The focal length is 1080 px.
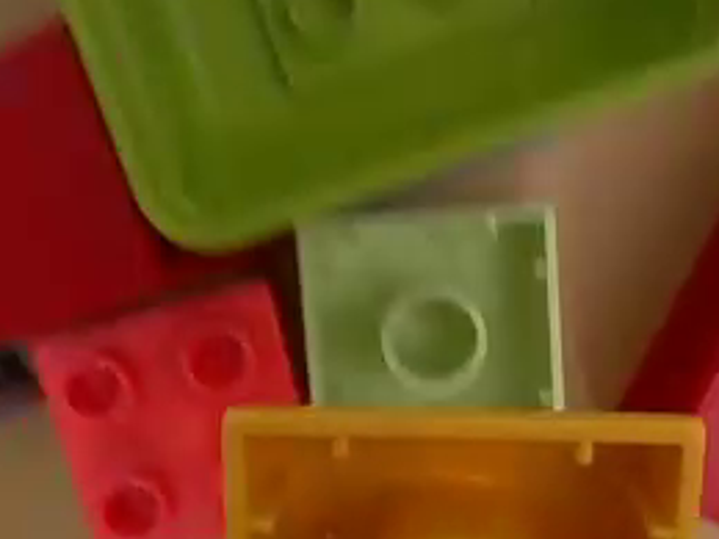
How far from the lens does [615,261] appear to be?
0.526 ft

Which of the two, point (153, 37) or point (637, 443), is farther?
point (153, 37)

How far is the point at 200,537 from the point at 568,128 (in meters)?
0.078

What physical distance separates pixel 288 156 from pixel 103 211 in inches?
0.96

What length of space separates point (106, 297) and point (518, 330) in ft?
0.173

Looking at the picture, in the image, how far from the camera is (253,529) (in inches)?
3.01

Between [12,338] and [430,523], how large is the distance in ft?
0.277

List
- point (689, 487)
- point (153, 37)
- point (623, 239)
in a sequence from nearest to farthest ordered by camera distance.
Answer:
1. point (689, 487)
2. point (153, 37)
3. point (623, 239)

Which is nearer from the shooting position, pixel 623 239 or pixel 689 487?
pixel 689 487

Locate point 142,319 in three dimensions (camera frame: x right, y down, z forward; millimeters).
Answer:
(-28, 7, 144)

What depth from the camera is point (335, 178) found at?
0.388 ft

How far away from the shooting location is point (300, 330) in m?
0.151

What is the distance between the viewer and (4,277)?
0.143 meters

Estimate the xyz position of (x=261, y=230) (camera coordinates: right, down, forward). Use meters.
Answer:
(-0.010, -0.004, 0.115)

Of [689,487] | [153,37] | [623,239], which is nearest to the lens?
[689,487]

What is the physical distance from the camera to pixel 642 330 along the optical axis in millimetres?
161

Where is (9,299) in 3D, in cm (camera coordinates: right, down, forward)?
(-4.5, 0.4, 14.3)

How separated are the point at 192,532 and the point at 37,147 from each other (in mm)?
53

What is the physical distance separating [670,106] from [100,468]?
9.5 cm

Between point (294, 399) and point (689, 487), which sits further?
point (294, 399)

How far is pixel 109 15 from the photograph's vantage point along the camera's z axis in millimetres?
120

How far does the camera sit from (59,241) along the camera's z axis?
14.1 cm

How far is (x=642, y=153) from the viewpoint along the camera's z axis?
0.159 m
